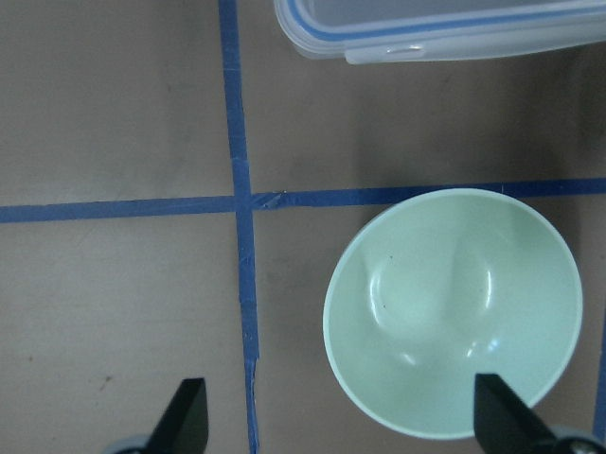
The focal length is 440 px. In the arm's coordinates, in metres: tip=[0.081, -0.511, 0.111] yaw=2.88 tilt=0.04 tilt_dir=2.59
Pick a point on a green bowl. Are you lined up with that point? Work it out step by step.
Green bowl: pixel (457, 286)
Going straight down, the gripper lands at: (323, 324)
Error right in the picture ~ 0.088 m
Error up in the picture ~ 0.005 m
Picture right, in the arm's axes = (cos(yaw), sin(yaw)) = (cos(2.88), sin(2.88)) = (-0.966, 0.259)
Picture up, in the arm's axes = (-sin(yaw), cos(yaw)) = (-0.259, -0.966)
Move = error right * picture right + error up * picture up = 0.088 * (-0.966, 0.259) + 0.005 * (-0.259, -0.966) = (-0.086, 0.018) m
New position = tip + move = (0.081, -0.511) + (-0.086, 0.018) = (-0.005, -0.493) m
Distance to move = sqrt((-0.086)**2 + 0.018**2) = 0.088 m
Lined up (within 0.02 m)? 0.088 >= 0.02, so no
